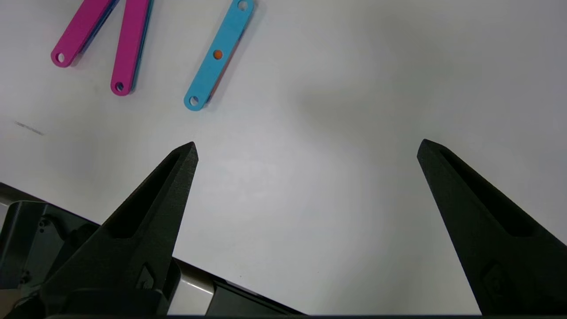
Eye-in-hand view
1. How far into the scene is pixel <324, 134>, counting from the camera? No need to be exact. Write numbers in words.
Twenty-nine centimetres.
2. Tell me the distance from the viewpoint to pixel <325, 184>. No need to be exact. Write numbers in words.
Thirty centimetres.
3. i need the depth for pixel <507, 65>
No need to be exact. Write numbers in words.
Twenty-seven centimetres.
4. Pixel <513, 128> is how far from the camera? No need to be exact. Write numbers in words.
Twenty-eight centimetres.
